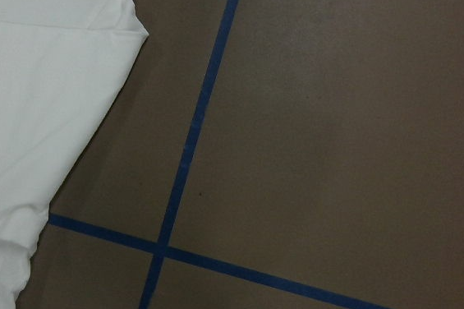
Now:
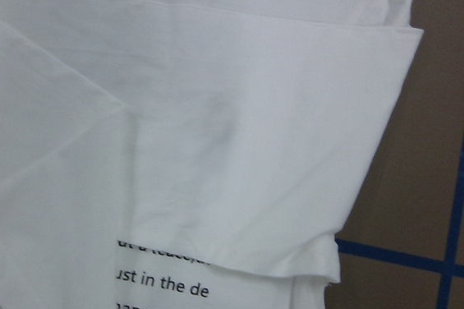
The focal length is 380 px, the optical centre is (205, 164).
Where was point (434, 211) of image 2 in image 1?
[152, 196]
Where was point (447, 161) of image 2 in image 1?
[170, 151]
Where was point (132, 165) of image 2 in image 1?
out of view
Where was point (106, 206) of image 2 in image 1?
out of view
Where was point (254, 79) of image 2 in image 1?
out of view
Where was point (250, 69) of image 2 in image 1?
out of view
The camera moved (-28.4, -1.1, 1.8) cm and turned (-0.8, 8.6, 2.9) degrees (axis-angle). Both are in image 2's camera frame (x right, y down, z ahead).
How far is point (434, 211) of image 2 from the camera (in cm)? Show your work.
Match in image 1: (152, 196)
Lens distortion: small
With the camera's turn undone = (152, 196) rotated by (0.8, -8.6, -2.9) degrees = (94, 196)
Parallax in x = 94 - 434 = -340 px
Pixels from centre = 94 - 205 = -111 px
Depth = (focal length × move right - pixels from centre × move ahead) / parallax = (380 × (-28.4) - (-111) × 1.8) / (-340) = (-10792 - (-199.8)) / (-340) = -10592.2 / (-340) = 31.2 cm
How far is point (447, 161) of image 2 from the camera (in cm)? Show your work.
Match in image 1: (170, 151)
Lens distortion: small
With the camera's turn undone = (170, 151) rotated by (0.8, -8.6, -2.9) degrees = (110, 149)
Parallax in x = 110 - 447 = -337 px
Pixels from centre = 110 - 205 = -95 px
Depth = (focal length × move right - pixels from centre × move ahead) / parallax = (380 × (-28.4) - (-95) × 1.8) / (-337) = (-10792 - (-171)) / (-337) = -10621 / (-337) = 31.5 cm
